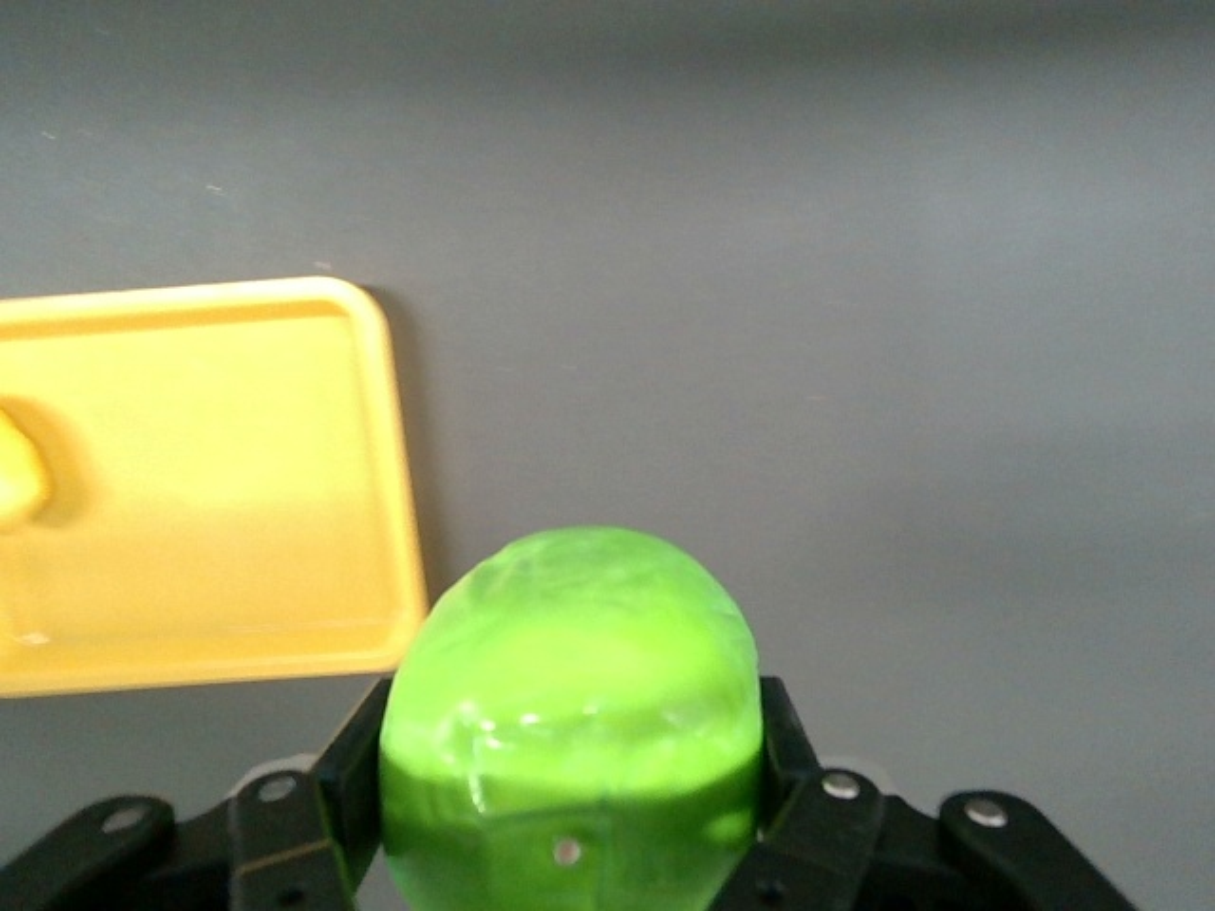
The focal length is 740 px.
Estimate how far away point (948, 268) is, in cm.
47.6
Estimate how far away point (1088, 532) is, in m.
0.513
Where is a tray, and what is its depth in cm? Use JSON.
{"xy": [392, 477], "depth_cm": 47.5}
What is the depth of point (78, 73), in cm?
44.8
